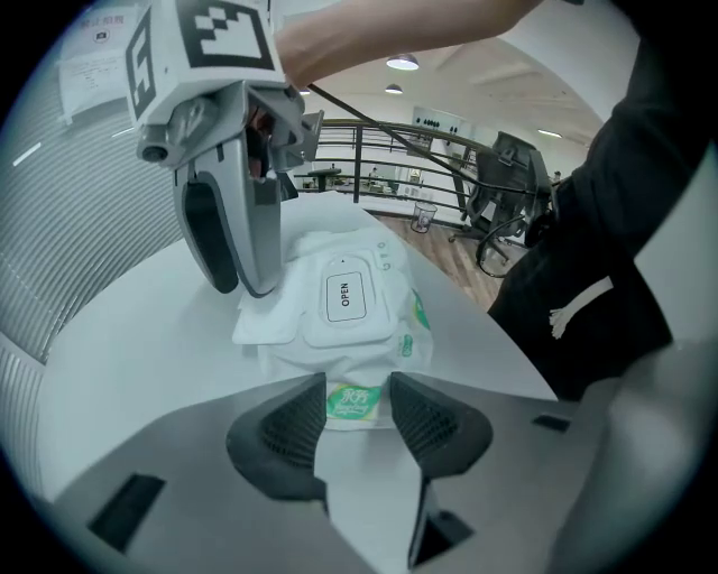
distance from camera to the white wet wipes pack at (360, 338): 4.3 inches
camera distance difference point (439, 150) vs point (475, 261): 14.5 inches
point (233, 197) observed depth: 2.9 inches
